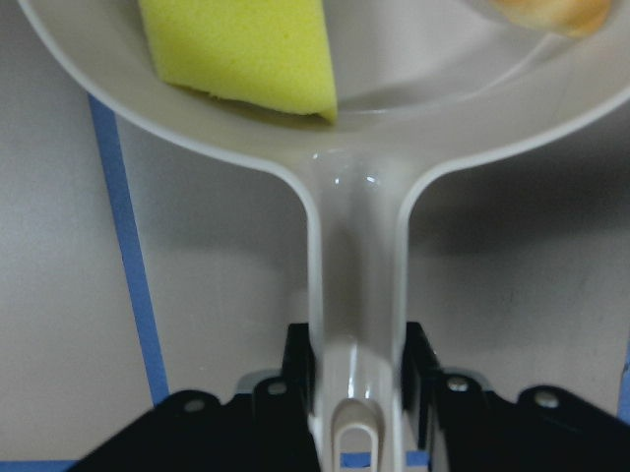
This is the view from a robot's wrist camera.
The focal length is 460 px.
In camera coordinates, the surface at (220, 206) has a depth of 205 mm.
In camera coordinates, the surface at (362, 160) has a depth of 159 mm.
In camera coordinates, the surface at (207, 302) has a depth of 219 mm.
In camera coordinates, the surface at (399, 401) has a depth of 148 mm.
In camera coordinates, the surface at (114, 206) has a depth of 206 mm.
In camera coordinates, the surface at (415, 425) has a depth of 130 mm.
